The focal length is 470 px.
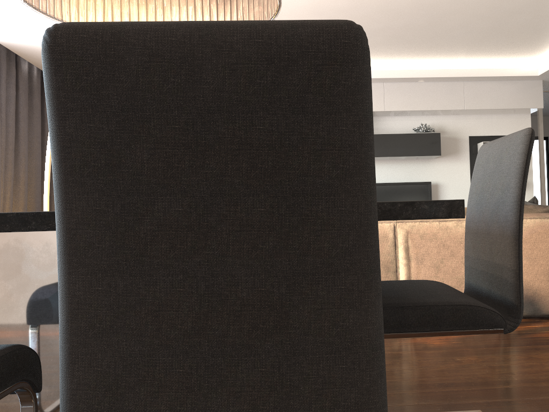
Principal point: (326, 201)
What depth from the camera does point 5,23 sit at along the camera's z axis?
4.23 m

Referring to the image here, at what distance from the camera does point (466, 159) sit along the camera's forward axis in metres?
7.01

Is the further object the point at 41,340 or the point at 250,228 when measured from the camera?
the point at 41,340

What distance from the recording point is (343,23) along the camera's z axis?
53cm

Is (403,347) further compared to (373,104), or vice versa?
(373,104)

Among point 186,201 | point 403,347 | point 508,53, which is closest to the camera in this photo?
point 186,201

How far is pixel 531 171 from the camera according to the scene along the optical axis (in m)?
7.06

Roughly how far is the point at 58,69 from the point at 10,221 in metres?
0.57

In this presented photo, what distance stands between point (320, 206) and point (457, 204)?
20.1 inches

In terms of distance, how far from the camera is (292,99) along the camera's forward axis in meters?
0.54

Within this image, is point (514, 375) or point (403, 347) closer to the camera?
point (514, 375)

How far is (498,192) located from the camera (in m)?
1.40

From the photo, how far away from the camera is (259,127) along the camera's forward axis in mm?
542

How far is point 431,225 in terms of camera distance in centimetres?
311

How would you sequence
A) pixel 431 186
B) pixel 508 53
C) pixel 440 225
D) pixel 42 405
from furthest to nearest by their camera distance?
pixel 431 186
pixel 508 53
pixel 440 225
pixel 42 405

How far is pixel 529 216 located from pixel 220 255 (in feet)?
9.53

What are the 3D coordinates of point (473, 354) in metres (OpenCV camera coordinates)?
(0.74, 0.77, 2.37)

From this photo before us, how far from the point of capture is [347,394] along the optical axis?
58 cm

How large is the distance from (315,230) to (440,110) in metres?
6.41

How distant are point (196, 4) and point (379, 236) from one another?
1.99 metres

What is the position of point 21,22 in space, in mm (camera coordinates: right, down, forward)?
(-2728, -1598, 4225)

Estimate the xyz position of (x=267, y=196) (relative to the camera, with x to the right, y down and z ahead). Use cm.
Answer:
(-7, -1, 56)

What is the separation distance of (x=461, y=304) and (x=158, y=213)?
0.95m
